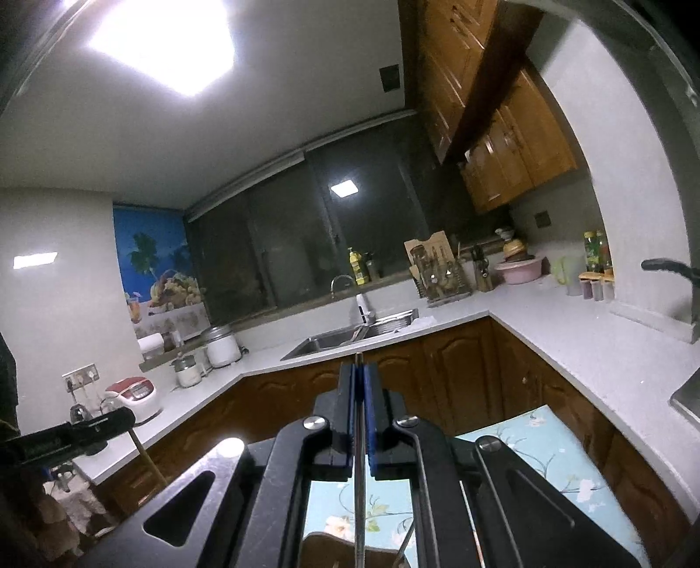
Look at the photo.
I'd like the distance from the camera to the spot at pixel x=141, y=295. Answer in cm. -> Its depth is about 151.4 cm.
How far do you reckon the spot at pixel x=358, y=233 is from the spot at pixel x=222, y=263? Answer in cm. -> The distance is about 125.4 cm.
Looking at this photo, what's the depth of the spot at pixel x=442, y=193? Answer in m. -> Roughly 1.759 m.
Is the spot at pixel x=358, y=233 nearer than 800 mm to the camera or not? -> No.
